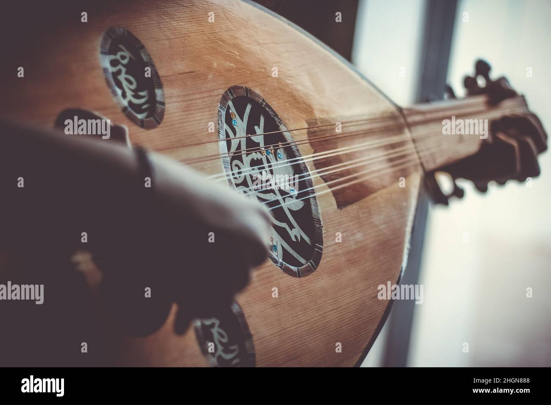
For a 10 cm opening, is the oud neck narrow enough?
Yes
